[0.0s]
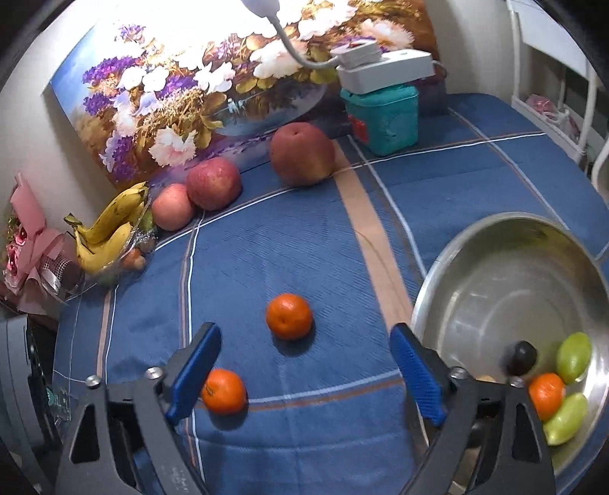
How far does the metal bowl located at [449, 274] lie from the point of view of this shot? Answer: About 14.6 cm
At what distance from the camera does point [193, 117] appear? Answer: About 26.0 cm
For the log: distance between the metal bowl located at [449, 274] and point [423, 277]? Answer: About 2.9 cm
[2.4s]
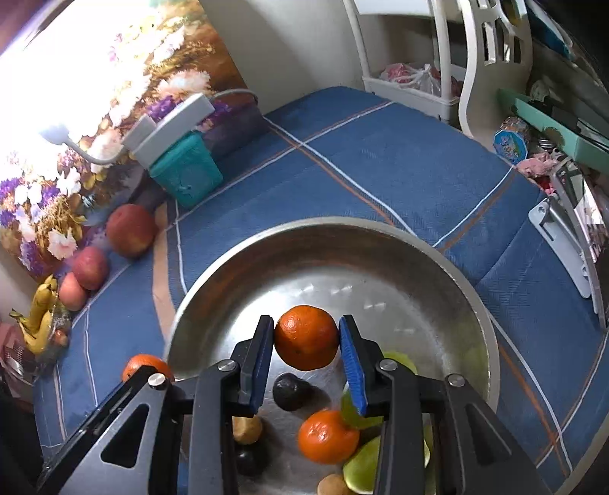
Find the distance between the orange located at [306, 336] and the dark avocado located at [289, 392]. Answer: About 5.2 cm
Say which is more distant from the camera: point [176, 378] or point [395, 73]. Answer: Point [395, 73]
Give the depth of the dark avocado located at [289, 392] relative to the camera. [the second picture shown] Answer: About 13.2 cm
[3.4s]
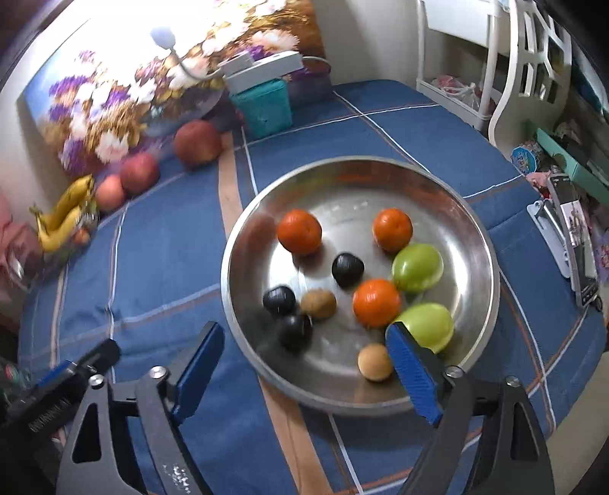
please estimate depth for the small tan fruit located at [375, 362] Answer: About 14.6 cm
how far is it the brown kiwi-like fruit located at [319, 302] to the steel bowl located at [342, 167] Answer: About 14.3 cm
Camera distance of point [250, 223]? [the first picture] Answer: About 26.7 cm
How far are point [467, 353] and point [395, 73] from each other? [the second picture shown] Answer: About 48.8 cm
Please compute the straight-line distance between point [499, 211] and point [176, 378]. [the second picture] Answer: About 32.5 cm
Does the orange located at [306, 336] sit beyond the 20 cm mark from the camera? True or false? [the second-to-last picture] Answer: False
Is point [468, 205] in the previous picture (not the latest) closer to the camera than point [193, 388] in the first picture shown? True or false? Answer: False
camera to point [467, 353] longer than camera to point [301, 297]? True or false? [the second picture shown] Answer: False
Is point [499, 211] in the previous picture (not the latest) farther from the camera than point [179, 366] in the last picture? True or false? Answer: True
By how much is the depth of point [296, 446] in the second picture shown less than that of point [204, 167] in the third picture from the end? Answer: 14.6 cm
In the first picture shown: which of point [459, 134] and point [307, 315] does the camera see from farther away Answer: Point [459, 134]
